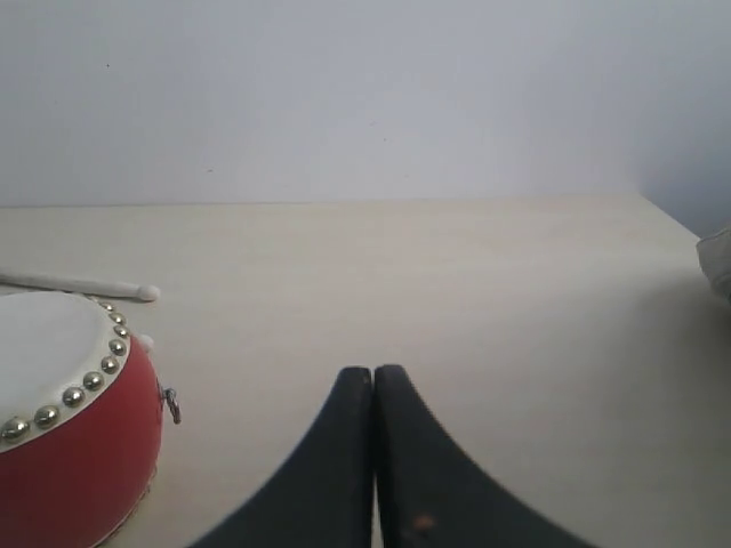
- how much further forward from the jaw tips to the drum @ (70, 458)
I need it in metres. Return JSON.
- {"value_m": 0.112}
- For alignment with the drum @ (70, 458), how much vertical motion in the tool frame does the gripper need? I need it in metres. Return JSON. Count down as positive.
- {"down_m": 0.105}
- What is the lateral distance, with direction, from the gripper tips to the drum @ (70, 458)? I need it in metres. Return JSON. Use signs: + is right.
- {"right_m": -0.135}
